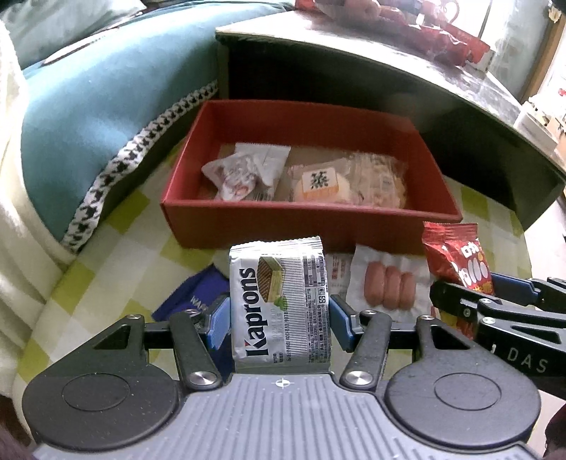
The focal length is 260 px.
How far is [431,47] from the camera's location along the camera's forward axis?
0.368 m

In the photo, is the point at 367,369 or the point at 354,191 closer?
the point at 367,369

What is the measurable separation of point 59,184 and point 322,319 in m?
0.236

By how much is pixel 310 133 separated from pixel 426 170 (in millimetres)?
160

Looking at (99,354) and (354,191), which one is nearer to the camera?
(99,354)

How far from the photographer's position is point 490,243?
283 millimetres

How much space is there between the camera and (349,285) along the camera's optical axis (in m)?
0.228

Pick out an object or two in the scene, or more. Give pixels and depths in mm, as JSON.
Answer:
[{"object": "open red cardboard box", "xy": [311, 226], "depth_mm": 227}, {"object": "teal sofa cushion", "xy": [106, 106], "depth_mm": 196}]

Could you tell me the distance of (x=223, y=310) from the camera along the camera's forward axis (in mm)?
122

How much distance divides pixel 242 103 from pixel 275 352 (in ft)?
0.960

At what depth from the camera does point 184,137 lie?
0.347 metres

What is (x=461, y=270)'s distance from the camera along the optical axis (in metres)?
0.145

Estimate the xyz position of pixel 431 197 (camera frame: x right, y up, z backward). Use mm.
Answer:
(167, 47, -260)

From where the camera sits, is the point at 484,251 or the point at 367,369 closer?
the point at 367,369

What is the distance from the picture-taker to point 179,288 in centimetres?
22.3

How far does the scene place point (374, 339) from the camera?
80 mm

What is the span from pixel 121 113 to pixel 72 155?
7.2cm

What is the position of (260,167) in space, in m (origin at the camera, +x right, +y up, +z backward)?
(-0.024, 0.079, -0.286)
